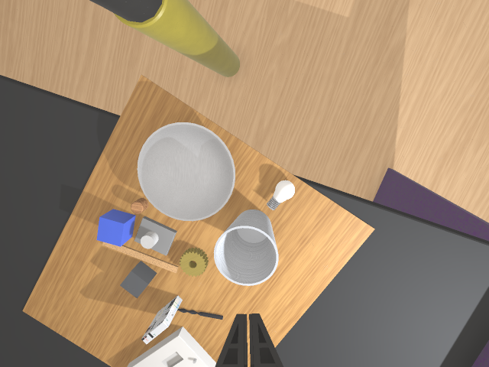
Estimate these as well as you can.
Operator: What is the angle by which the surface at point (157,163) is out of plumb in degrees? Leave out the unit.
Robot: 47
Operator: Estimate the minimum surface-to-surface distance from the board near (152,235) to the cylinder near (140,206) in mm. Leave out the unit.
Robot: 11
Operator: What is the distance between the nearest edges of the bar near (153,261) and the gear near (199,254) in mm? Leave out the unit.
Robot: 11
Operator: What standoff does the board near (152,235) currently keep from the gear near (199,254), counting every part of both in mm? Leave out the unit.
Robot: 25
